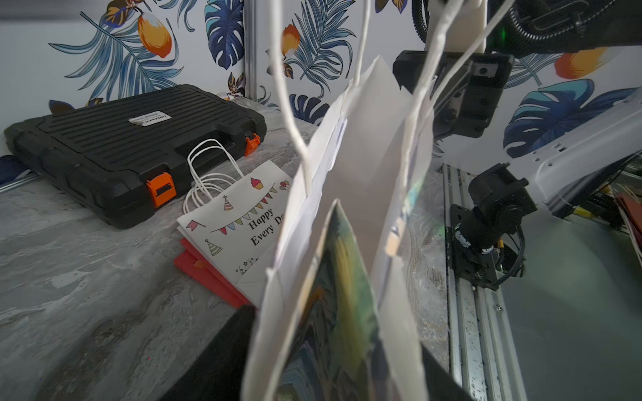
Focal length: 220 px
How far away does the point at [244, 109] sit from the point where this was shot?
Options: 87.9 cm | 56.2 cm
56.2 cm
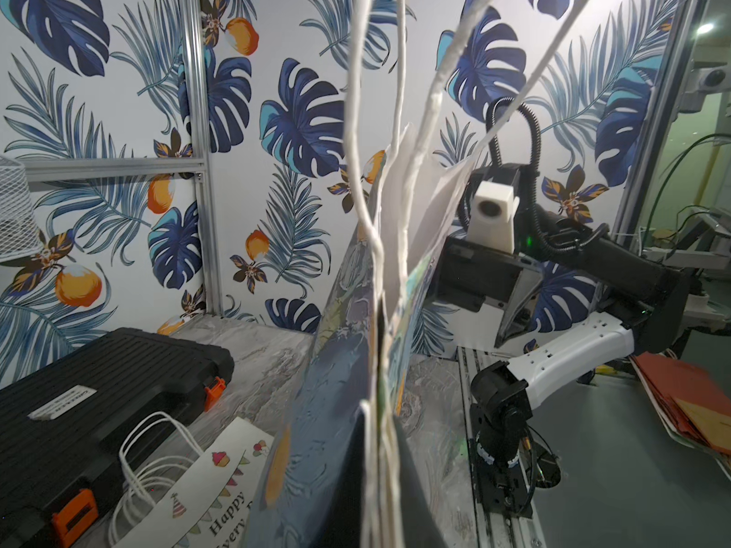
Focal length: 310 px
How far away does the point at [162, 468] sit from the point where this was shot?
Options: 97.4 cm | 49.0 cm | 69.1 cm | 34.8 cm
49.0 cm
